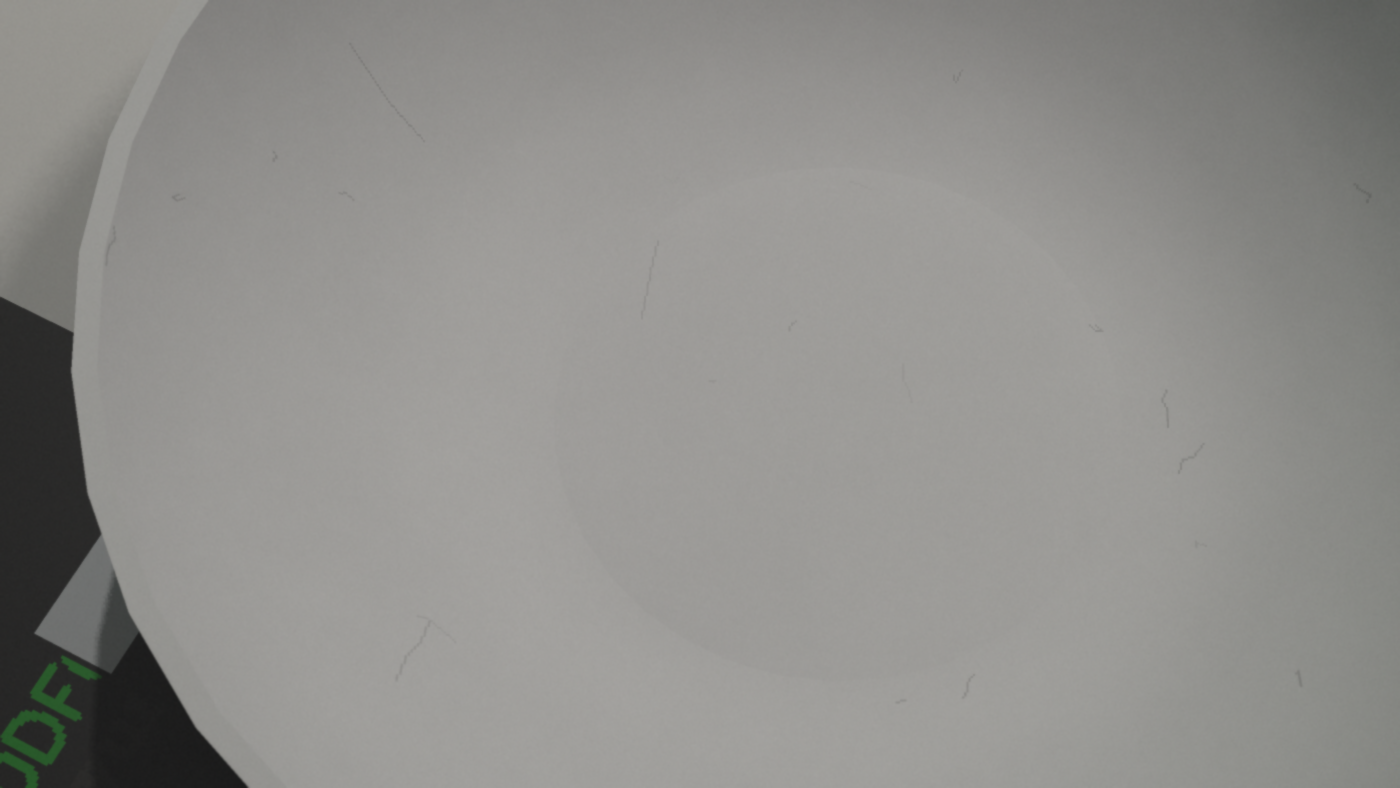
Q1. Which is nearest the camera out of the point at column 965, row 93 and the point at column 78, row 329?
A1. The point at column 78, row 329

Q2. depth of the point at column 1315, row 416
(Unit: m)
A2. 0.324 metres

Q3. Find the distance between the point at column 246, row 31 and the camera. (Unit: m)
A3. 0.323 metres

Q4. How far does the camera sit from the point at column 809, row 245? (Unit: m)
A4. 0.345 metres

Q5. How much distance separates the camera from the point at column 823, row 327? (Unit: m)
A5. 0.339 metres

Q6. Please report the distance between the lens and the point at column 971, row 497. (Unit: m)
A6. 0.328 metres

